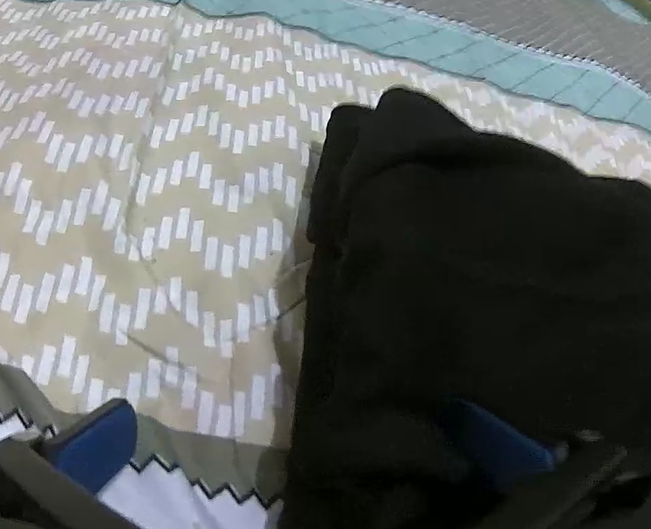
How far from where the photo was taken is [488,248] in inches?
6.58

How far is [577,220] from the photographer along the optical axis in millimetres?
181

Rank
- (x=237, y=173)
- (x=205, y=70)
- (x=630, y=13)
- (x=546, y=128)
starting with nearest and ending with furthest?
1. (x=237, y=173)
2. (x=205, y=70)
3. (x=546, y=128)
4. (x=630, y=13)

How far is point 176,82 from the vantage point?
0.834ft

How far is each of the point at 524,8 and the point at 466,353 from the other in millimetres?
461

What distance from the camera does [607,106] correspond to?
0.379 m

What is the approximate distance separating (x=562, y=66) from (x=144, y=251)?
1.267 feet

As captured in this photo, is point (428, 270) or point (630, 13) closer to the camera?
point (428, 270)

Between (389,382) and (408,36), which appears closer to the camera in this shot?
(389,382)

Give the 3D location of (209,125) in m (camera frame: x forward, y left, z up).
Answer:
(0.243, 0.056, 0.067)

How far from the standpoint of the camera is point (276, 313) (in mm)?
196

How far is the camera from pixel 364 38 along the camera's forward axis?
0.342m

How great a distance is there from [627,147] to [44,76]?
0.397 m

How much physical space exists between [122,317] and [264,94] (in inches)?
5.86

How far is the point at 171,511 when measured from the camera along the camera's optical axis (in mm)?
142

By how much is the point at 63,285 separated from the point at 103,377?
0.128 ft

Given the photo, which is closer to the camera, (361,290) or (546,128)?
(361,290)

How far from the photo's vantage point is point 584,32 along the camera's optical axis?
0.470 m

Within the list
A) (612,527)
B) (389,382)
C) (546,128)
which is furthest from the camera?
(546,128)

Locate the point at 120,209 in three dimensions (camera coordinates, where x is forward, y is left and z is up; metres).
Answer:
(0.198, 0.082, 0.022)

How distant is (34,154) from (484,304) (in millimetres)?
188

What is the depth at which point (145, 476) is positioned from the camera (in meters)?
0.146

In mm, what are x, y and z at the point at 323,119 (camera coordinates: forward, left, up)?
(272, 1, 78)
